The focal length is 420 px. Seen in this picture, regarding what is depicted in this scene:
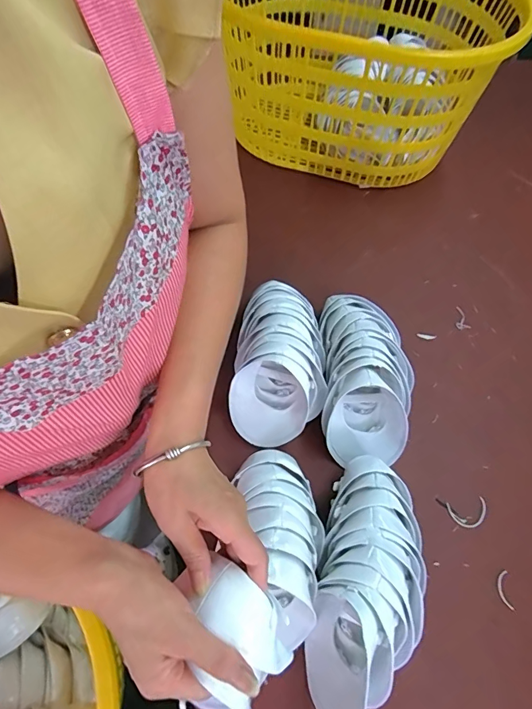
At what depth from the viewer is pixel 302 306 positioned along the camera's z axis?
2.280 ft

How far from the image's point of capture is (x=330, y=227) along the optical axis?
93.1 cm

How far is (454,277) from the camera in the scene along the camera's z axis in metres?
0.847

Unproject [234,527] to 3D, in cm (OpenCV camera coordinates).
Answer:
(-2.5, 13.8, 32.4)

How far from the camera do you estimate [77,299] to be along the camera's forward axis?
0.224 meters

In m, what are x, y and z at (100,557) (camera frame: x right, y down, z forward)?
(-0.127, 0.155, 0.310)

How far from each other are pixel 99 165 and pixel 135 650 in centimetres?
31.2

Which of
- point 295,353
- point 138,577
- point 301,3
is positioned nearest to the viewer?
point 138,577

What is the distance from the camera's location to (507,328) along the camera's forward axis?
77.8 cm

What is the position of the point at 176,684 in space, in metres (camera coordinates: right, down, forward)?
(-0.066, 0.246, 0.296)

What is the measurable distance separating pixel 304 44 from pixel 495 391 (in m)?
0.705

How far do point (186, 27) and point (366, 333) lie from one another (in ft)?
1.569

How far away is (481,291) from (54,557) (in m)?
0.827

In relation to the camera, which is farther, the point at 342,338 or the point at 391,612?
the point at 342,338

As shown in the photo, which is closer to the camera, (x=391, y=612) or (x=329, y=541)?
(x=391, y=612)

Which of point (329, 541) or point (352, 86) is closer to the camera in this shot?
point (329, 541)

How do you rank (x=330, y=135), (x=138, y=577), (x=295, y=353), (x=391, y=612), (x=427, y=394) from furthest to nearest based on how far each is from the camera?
(x=330, y=135), (x=427, y=394), (x=295, y=353), (x=391, y=612), (x=138, y=577)

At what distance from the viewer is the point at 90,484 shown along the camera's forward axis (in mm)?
618

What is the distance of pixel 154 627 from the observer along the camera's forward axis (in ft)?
0.941

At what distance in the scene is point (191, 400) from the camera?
359 mm

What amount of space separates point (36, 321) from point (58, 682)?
0.557 m

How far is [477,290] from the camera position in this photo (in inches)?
32.84

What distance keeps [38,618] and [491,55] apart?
119.0 centimetres
